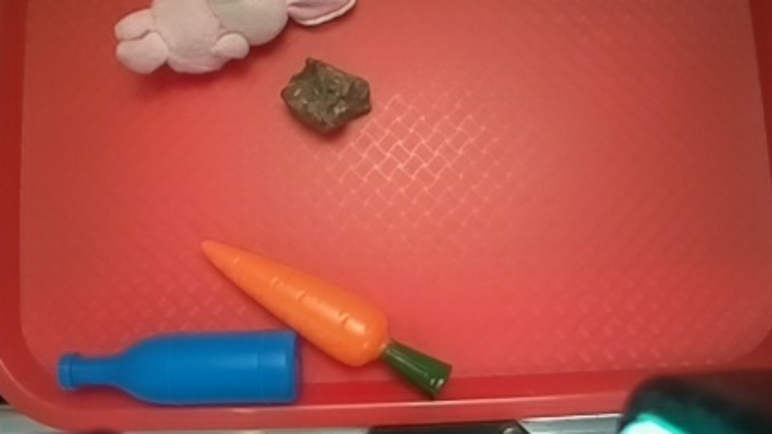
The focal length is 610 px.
> If the robot grabbed the orange carrot near [340, 322] when it meant to grab the blue bottle near [180, 368], did it err to the right or left?
Right.
> Cutting a strip off one side of this photo to lose the blue bottle near [180, 368] but keep the orange carrot near [340, 322], which side should I cut, right or left?
Left.
